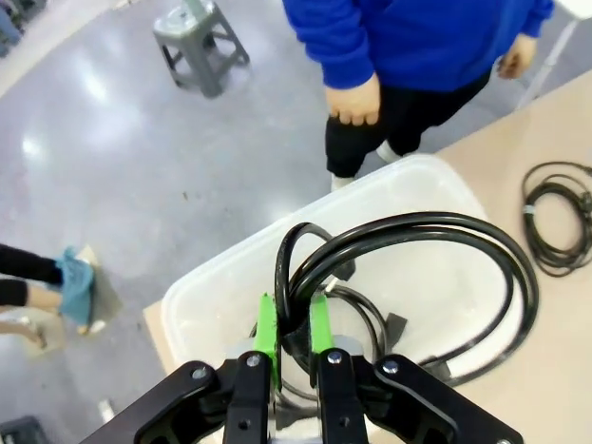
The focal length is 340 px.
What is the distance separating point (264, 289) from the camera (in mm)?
419

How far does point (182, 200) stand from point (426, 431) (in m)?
1.535

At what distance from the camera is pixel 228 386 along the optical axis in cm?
9.6

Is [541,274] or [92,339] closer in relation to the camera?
[541,274]

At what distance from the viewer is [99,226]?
154.3 cm

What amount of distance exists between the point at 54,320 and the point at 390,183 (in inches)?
71.47

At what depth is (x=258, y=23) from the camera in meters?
1.798

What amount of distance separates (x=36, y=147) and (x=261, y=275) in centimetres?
230.1

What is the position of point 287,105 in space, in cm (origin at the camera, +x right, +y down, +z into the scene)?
(-4.1, -55.7, 157.9)

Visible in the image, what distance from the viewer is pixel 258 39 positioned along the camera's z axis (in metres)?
1.753

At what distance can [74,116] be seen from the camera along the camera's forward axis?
1.831 m

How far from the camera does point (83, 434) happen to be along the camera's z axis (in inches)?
48.13

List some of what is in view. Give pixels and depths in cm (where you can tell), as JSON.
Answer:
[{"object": "thick black coiled cable", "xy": [419, 270]}, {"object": "clear plastic bin", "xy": [211, 291]}, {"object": "grey stool", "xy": [199, 42], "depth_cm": 135.6}]

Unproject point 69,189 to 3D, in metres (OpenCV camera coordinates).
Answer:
(-1.278, -0.190, 1.653)

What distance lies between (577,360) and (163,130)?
5.974ft

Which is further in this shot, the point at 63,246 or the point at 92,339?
the point at 63,246

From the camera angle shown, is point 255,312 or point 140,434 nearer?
point 140,434

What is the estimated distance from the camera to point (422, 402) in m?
0.082
